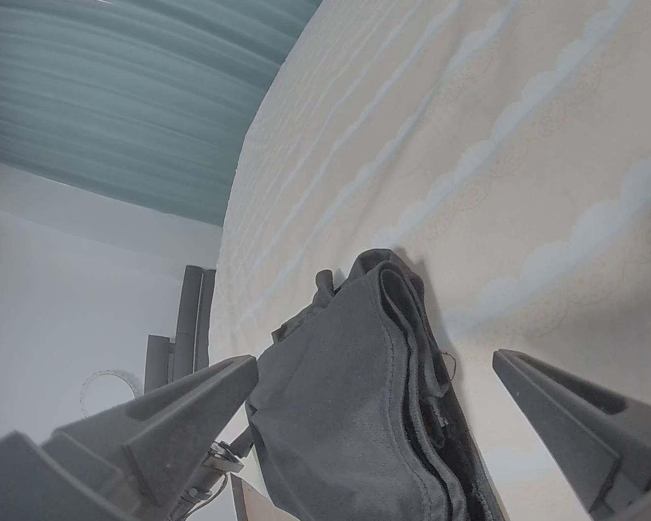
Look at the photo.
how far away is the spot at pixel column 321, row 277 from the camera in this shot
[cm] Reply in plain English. Relative to the camera, the spot at pixel column 321, row 277 sits at a depth of 23.2 cm.
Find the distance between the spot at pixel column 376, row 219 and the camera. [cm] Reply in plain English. From the lens, the spot at pixel column 376, row 219 is about 20.1 cm away.
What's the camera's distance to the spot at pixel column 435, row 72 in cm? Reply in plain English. The distance between the lens and the spot at pixel column 435, row 72 is 16.4 cm.
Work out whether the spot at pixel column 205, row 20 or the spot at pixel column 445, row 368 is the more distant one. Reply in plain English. Seen from the camera, of the spot at pixel column 205, row 20 and the spot at pixel column 445, row 368 the further one is the spot at pixel column 205, row 20.
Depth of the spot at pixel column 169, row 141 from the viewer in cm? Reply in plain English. The spot at pixel column 169, row 141 is at a depth of 165.2 cm.
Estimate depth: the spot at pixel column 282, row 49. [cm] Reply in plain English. The spot at pixel column 282, row 49 appears at a camera distance of 118.6 cm.
